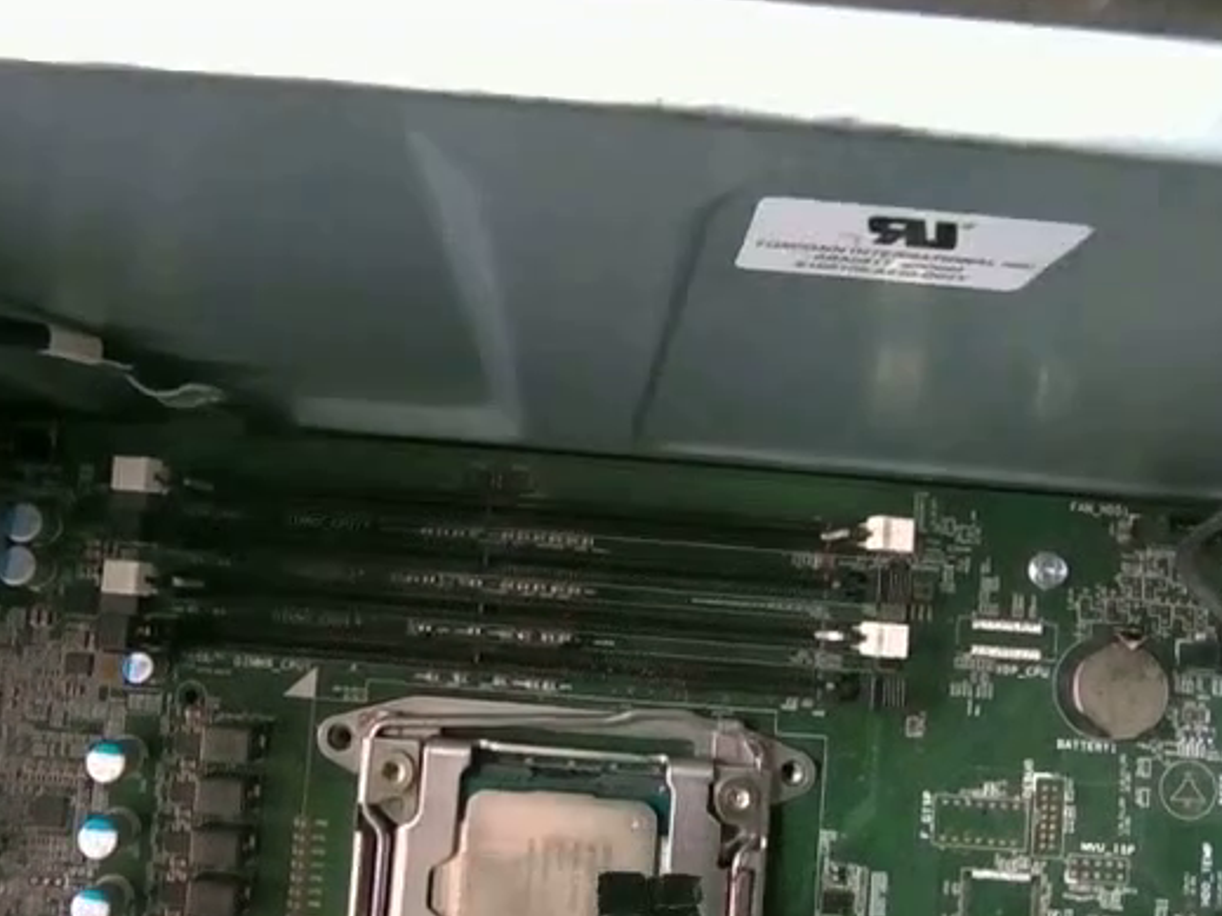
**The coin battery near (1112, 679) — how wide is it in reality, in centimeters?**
2.0 cm

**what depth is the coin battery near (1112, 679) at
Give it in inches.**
7.5 in

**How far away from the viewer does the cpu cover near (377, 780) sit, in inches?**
7.3 in

